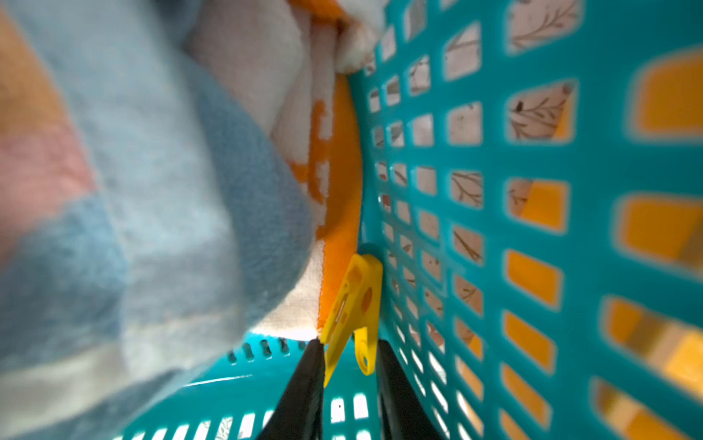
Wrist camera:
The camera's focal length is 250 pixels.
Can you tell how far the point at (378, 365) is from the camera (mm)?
The depth is 86 mm.
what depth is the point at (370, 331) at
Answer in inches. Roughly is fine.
Maybe 4 in.
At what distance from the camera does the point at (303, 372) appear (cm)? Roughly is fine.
Roughly 8 cm.
